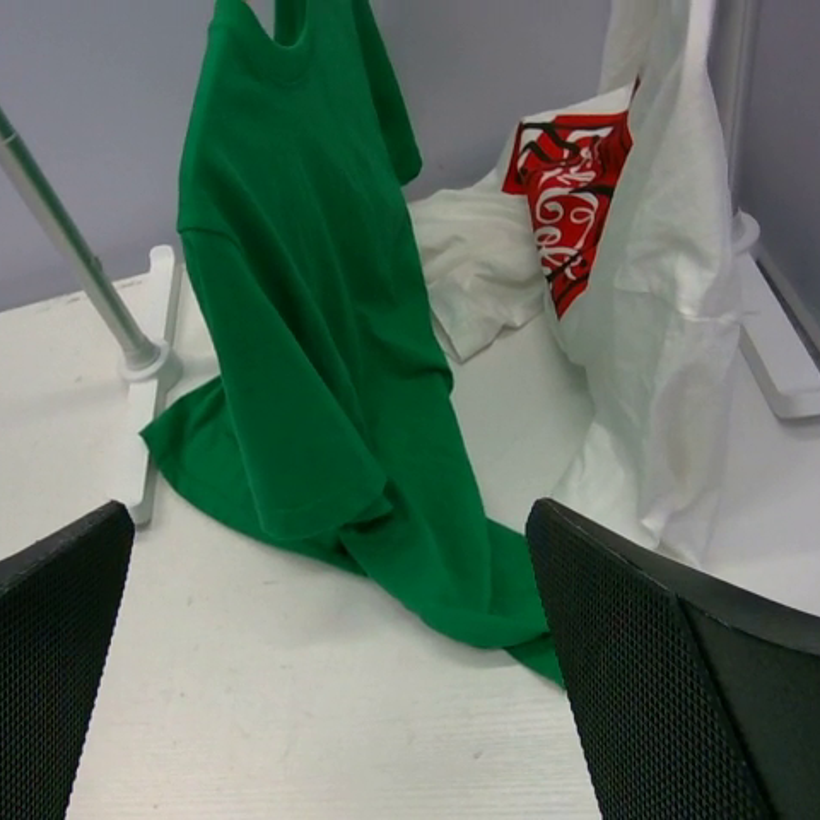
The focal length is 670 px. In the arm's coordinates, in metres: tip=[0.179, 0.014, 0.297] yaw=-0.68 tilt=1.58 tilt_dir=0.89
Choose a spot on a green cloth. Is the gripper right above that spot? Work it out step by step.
Green cloth: pixel (320, 445)
Spot straight below the gripper: (497, 784)
Error right in the picture ≈ -0.059 m
Error up in the picture ≈ 0.146 m
Picture right, in the arm's axes = (cos(yaw), sin(yaw)) = (cos(-0.68), sin(-0.68)) = (0.778, -0.629)
Picture up, in the arm's axes = (-sin(yaw), cos(yaw)) = (0.629, 0.778)
Move = error right × picture right + error up × picture up = -0.059 × (0.778, -0.629) + 0.146 × (0.629, 0.778) = (0.046, 0.151) m
Goal = tip + move = (0.179, 0.014) + (0.046, 0.151) = (0.225, 0.165) m
Length of the move = √(0.046² + 0.151²) = 0.158 m
Lined up (within 0.02 m)? 0.158 ≥ 0.02, so no
